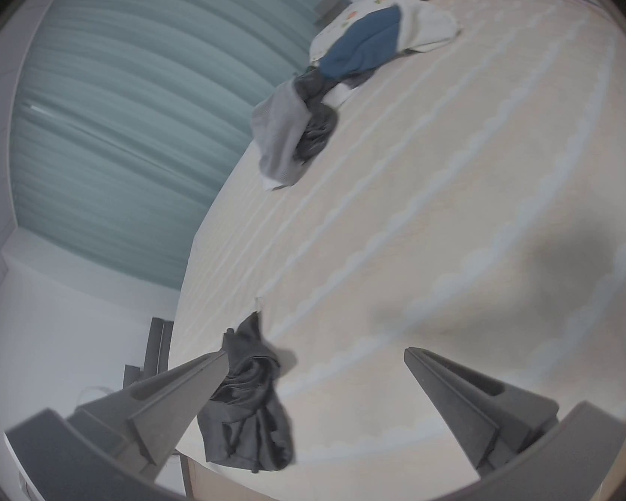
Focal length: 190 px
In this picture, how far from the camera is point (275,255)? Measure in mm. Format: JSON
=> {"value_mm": 314}
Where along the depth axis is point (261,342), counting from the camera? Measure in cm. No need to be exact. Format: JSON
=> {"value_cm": 26}
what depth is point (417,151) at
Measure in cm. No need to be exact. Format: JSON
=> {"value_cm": 18}
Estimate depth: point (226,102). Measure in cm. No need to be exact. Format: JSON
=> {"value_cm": 109}
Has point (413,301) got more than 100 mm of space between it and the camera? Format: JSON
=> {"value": true}
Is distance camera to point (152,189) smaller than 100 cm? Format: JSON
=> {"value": false}
